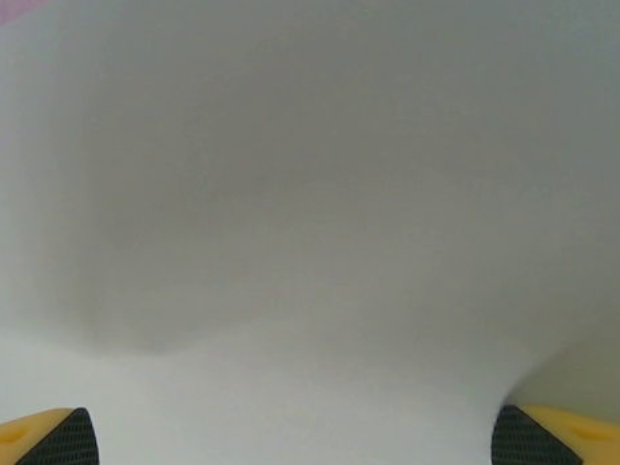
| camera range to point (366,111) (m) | 0.08 |
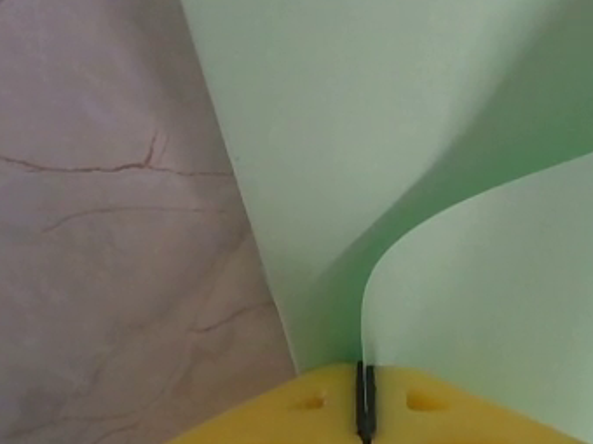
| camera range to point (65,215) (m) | 0.08 |
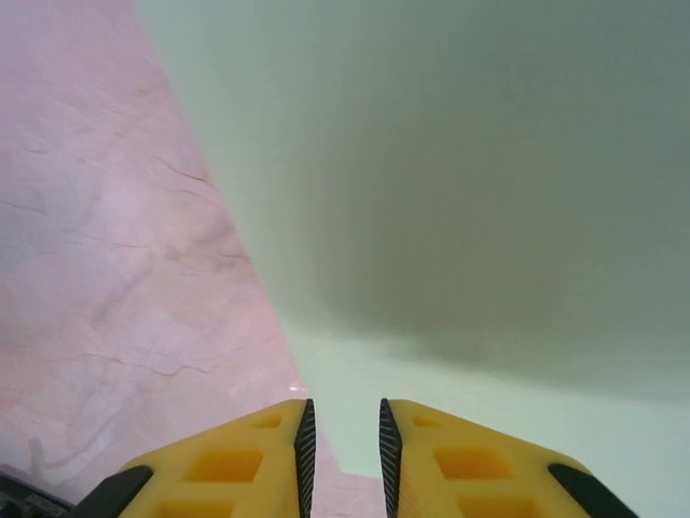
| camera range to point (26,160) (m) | 0.14 |
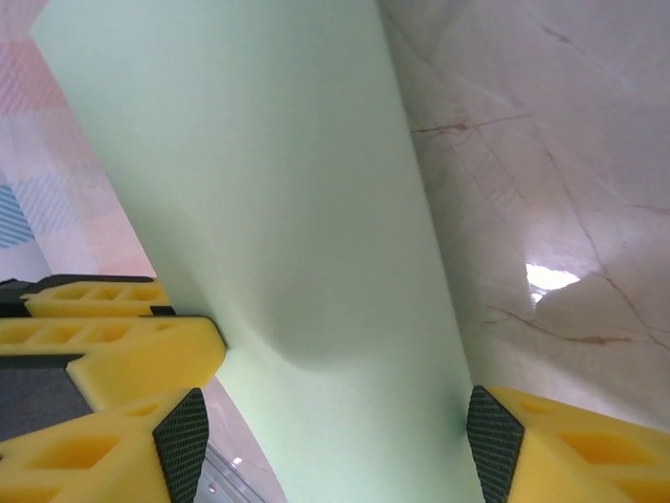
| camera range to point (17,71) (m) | 0.30 |
